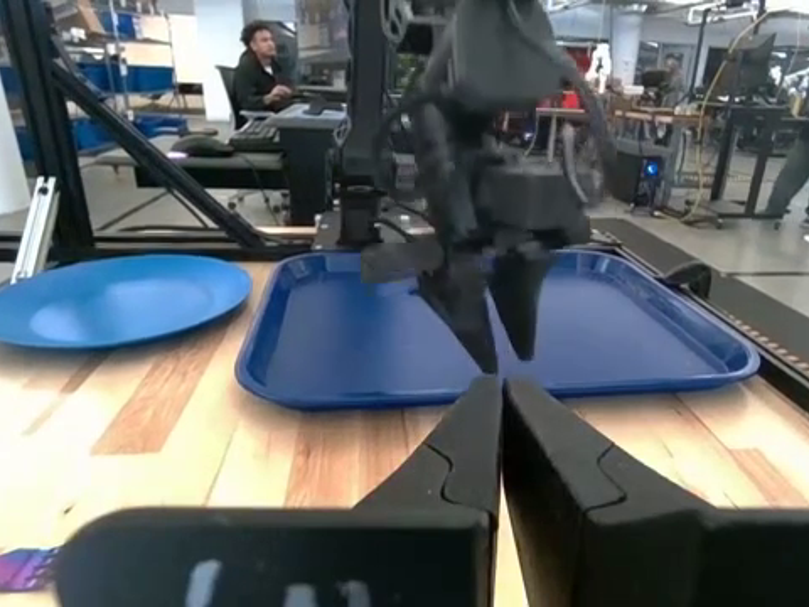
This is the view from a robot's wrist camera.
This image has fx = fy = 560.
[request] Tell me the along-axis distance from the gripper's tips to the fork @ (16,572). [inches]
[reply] Roughly 4.5 in.
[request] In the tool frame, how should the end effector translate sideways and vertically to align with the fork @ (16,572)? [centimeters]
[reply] 22.3 cm to the left, 16.4 cm down.
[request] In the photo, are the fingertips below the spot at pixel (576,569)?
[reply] No.
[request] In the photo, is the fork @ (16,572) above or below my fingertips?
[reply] Below.
